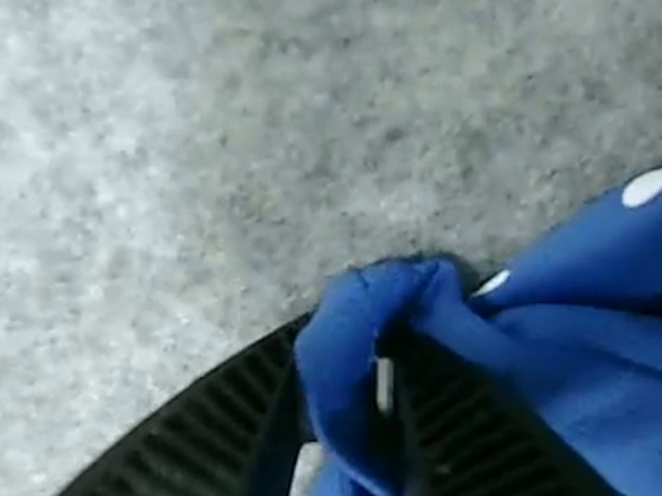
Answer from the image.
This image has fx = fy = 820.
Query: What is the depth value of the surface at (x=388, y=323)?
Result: 11 centimeters
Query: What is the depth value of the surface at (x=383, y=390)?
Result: 11 centimeters
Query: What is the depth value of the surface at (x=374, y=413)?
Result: 11 centimeters
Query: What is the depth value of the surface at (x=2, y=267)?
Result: 12 centimeters
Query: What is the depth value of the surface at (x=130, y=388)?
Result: 13 centimeters
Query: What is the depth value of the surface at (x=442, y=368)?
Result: 11 centimeters
